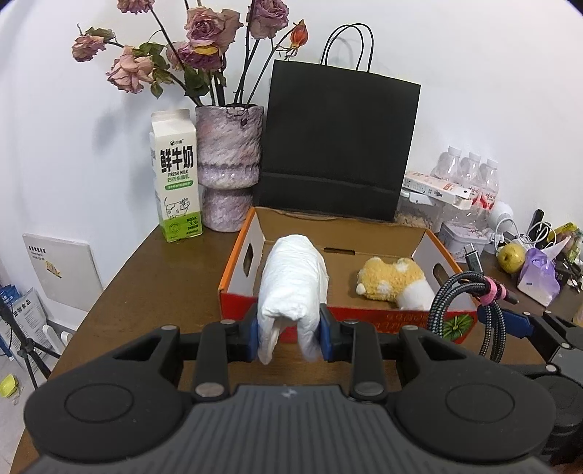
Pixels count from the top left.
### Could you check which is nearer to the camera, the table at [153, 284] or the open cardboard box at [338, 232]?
The table

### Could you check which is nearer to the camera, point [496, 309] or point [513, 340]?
Point [496, 309]

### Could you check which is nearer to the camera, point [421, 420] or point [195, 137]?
Point [421, 420]

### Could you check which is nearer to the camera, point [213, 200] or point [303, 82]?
Point [303, 82]

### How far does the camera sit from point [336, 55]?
44.3 centimeters

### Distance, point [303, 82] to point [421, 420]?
45.3 centimeters

